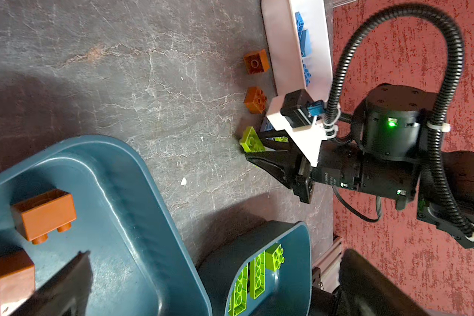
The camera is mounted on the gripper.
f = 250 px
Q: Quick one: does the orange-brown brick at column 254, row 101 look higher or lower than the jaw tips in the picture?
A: higher
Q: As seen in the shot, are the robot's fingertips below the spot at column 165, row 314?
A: no
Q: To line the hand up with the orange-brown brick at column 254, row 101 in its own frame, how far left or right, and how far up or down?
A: right 6.8cm, down 7.1cm
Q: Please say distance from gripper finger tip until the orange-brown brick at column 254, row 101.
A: 33.7cm
